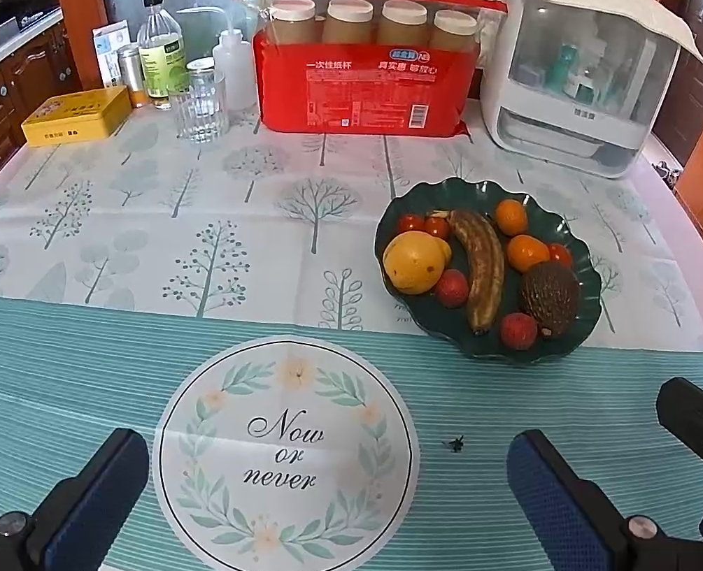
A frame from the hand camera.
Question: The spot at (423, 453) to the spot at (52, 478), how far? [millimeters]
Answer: approx. 305 mm

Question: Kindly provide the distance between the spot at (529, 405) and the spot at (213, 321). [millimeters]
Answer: approx. 290 mm

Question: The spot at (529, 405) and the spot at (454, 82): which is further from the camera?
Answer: the spot at (454, 82)

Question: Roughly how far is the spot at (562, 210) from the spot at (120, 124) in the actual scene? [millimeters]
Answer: approx. 681 mm

